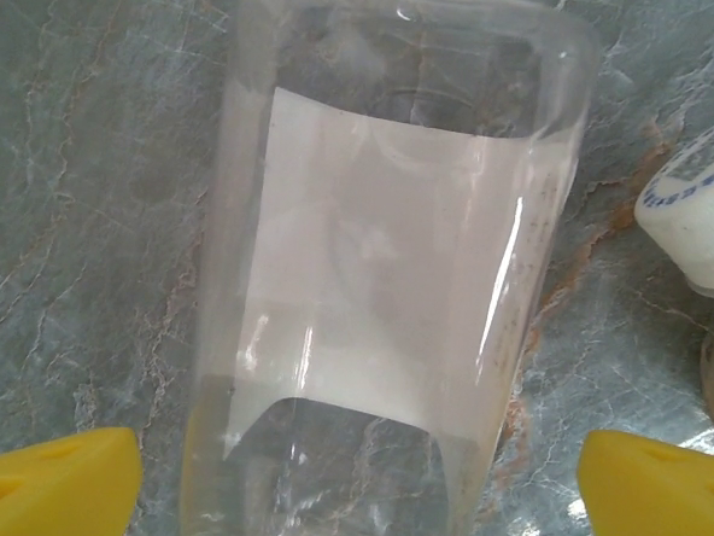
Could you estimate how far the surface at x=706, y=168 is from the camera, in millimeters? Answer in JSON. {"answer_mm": 77}
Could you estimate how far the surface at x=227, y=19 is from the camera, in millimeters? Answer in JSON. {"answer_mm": 123}
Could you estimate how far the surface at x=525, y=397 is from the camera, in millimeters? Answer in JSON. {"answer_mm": 129}
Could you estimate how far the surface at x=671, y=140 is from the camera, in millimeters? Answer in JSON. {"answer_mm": 110}
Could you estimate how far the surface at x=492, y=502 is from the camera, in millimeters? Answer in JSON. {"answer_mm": 137}
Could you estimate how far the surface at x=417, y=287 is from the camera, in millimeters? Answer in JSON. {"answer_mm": 128}
